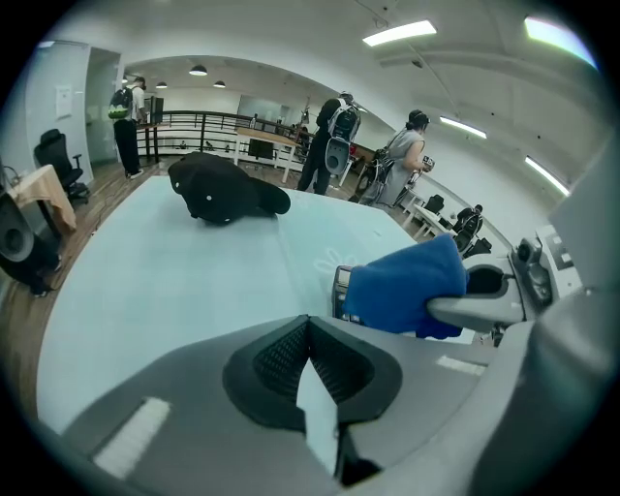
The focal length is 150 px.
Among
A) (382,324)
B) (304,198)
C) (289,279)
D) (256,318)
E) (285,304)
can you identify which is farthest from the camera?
(304,198)

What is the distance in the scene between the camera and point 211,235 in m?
0.276

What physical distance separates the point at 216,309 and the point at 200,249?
0.128m

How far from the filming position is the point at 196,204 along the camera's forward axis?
0.761ft

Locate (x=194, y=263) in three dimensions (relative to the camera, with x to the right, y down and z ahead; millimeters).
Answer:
(-203, 33, 220)

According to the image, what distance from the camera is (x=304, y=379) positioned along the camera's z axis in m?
0.154

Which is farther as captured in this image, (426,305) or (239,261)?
(239,261)

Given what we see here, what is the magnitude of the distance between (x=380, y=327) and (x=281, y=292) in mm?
163

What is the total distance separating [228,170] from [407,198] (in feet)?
19.016

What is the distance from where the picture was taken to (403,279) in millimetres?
146

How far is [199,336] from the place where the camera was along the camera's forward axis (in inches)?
5.82

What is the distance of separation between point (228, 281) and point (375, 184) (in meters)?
1.439

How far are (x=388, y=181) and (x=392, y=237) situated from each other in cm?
91.4

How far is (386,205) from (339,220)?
44.32 inches

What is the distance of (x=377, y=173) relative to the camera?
121.2 cm

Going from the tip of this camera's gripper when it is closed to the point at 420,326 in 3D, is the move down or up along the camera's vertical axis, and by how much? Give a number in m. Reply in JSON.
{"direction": "down", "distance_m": 0.049}

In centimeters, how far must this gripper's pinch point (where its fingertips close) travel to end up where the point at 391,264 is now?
11.6

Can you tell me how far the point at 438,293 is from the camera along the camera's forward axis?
120 mm

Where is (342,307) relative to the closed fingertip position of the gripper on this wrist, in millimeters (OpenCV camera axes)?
(49, 53, 121)

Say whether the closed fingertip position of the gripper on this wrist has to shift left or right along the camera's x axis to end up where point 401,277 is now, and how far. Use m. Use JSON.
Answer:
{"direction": "right", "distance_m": 0.097}

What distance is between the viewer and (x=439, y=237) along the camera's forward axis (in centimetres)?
13.3

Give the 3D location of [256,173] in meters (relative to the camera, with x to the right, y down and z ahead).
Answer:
(-0.973, -1.316, 2.477)

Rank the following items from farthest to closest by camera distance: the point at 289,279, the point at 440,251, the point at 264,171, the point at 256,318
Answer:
the point at 264,171 > the point at 289,279 > the point at 256,318 > the point at 440,251

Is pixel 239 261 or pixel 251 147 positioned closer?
pixel 239 261

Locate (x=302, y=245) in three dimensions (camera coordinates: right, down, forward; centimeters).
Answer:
(-1.4, 0.2, 35.1)

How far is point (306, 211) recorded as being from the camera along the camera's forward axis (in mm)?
487
